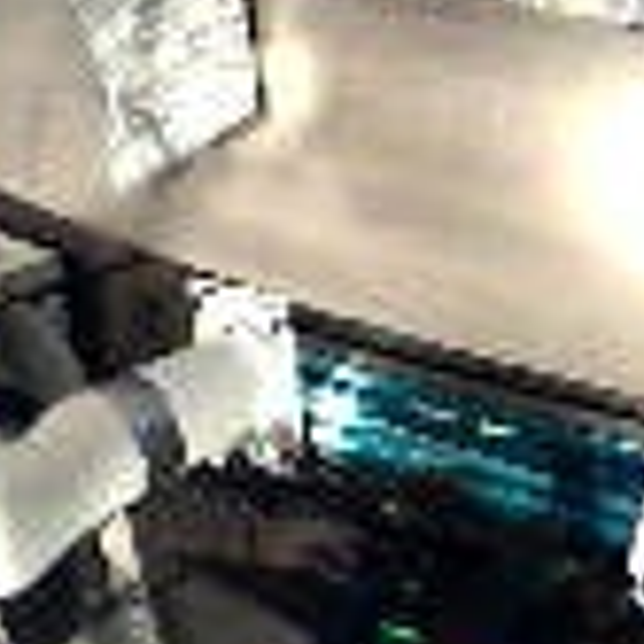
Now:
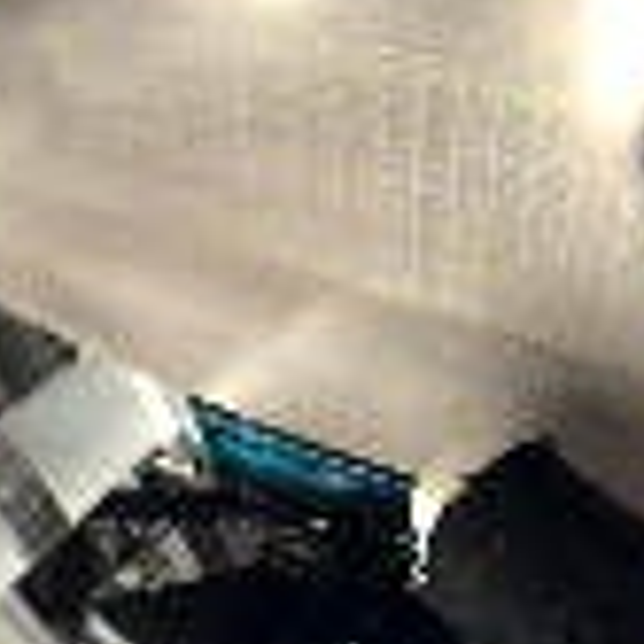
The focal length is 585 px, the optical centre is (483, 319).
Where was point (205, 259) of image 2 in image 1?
[434, 217]
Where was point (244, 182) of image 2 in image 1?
[483, 167]
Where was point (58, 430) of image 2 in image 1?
[191, 384]
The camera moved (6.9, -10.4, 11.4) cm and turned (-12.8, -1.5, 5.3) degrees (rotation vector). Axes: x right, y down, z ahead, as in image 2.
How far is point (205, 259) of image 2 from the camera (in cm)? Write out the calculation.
Match in image 1: (434, 217)
Lens distortion: too large to triangulate
Depth by eye ~ 19.2 cm
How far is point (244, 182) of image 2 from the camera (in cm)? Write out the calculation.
Match in image 1: (483, 167)
Lens distortion: too large to triangulate
Depth by eye ~ 16.6 cm
